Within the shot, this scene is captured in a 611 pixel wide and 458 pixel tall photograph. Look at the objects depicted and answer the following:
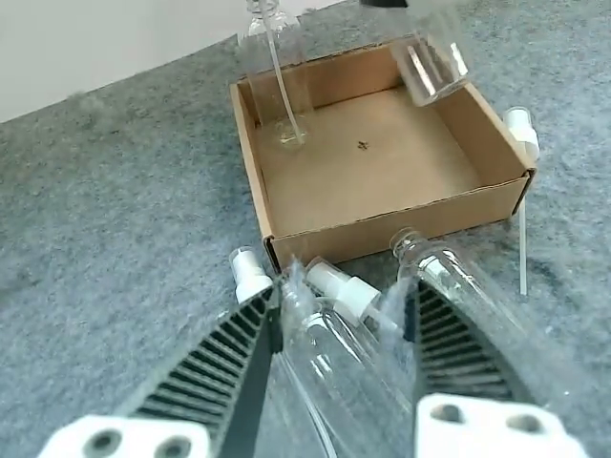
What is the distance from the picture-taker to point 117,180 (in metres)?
0.33

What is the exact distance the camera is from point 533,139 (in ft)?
0.91

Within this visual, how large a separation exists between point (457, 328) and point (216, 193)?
0.24 m

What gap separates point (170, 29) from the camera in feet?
1.33

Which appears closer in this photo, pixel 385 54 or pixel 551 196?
pixel 551 196

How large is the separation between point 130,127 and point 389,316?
0.27 meters

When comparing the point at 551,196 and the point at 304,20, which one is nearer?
the point at 551,196

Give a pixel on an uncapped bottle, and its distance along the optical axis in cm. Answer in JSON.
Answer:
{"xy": [458, 287], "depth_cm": 23.9}

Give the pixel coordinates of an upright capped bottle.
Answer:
(434,62)

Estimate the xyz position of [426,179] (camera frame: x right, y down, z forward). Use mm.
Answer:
(82, -32, 290)

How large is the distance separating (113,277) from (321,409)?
15.8cm

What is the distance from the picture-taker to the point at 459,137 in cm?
30.3

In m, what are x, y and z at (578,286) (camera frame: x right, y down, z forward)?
(0.148, 0.032, 0.234)

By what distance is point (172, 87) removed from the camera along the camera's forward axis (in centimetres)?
39.7

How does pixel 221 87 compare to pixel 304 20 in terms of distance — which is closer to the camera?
pixel 221 87

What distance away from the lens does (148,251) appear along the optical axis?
0.943 ft

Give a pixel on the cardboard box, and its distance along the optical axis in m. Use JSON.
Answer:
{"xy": [382, 167], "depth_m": 0.302}

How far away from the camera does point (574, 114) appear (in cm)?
30.9

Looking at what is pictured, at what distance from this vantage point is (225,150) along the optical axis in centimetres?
33.7

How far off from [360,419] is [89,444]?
16.2 cm
